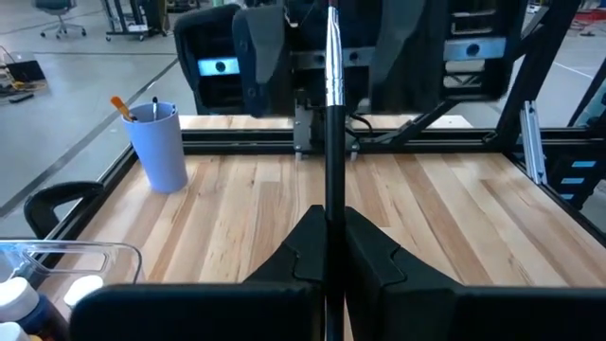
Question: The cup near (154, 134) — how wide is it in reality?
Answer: 3 in.

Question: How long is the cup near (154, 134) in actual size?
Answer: 6 in.

